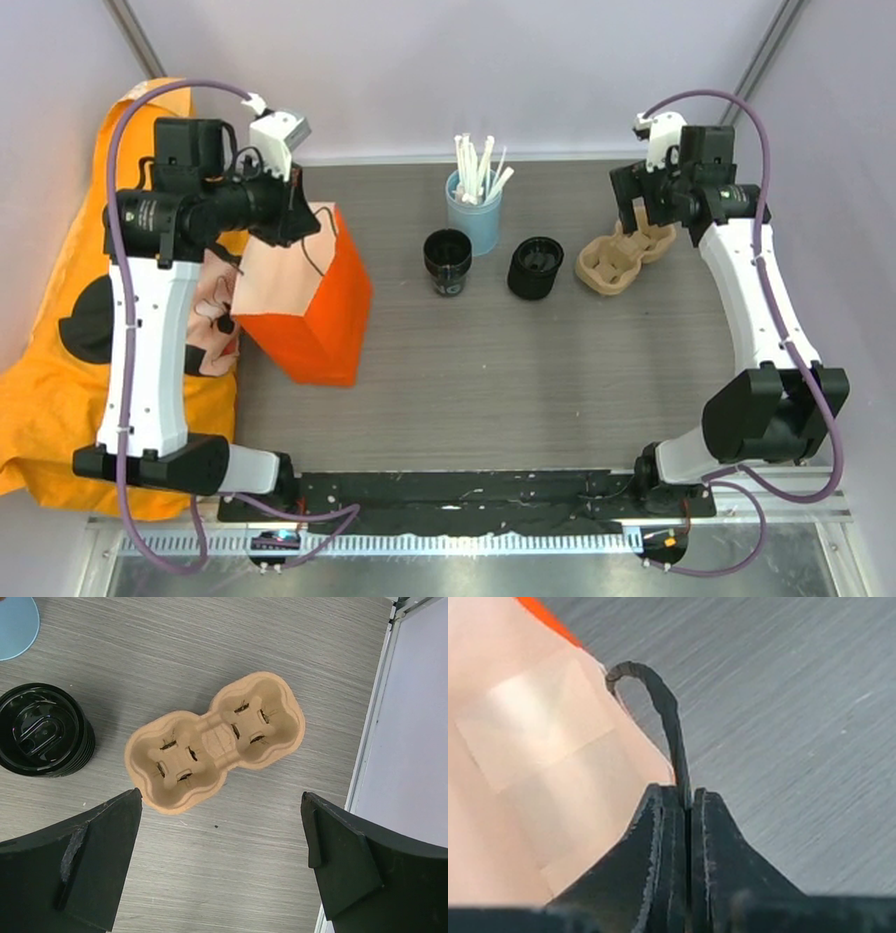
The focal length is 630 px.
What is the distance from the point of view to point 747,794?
1.679 feet

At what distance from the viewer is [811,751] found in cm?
51.6

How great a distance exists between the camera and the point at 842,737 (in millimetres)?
519

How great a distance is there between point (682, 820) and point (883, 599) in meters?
0.47

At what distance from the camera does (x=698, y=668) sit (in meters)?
0.51

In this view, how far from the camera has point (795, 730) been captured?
1.690ft

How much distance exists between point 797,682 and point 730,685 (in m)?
0.06

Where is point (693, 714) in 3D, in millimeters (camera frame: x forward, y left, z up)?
(507, -18, 41)

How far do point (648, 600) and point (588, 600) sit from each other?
4.9 centimetres

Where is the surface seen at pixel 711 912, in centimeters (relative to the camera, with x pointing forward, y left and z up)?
(7.7, -0.5, -1.8)

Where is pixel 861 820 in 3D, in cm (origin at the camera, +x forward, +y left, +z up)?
(52.1, -15.8, -4.6)

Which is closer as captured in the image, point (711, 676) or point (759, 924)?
point (759, 924)

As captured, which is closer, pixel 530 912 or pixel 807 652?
pixel 530 912

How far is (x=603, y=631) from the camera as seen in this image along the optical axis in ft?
1.64

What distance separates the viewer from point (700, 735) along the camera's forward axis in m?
0.51

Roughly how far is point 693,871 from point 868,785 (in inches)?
17.91

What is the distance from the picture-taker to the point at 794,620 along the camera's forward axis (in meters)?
0.51

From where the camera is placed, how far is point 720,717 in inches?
20.05

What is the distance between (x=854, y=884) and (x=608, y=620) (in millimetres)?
295
